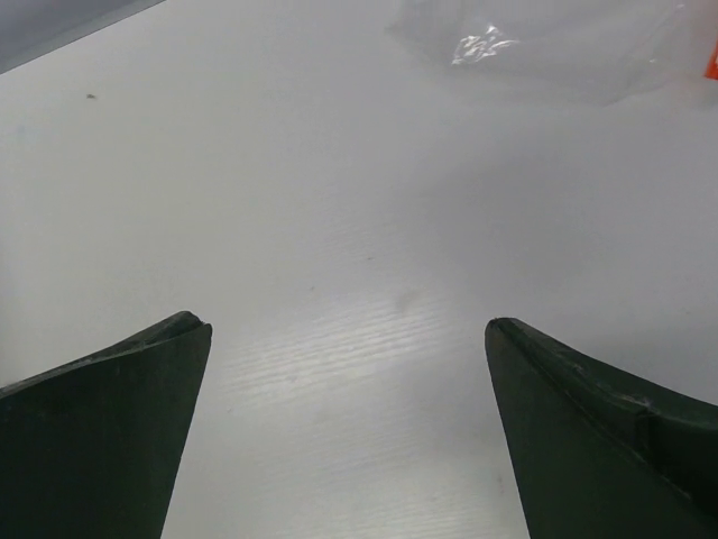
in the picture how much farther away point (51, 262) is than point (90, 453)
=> ~35.9 cm.
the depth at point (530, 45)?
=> ~37.9 cm.
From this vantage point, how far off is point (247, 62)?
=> ~43.4 cm.
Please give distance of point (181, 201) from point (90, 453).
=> ~36.8 cm.
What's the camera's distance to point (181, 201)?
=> ~42.4 cm.
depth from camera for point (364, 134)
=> ~39.7 cm.
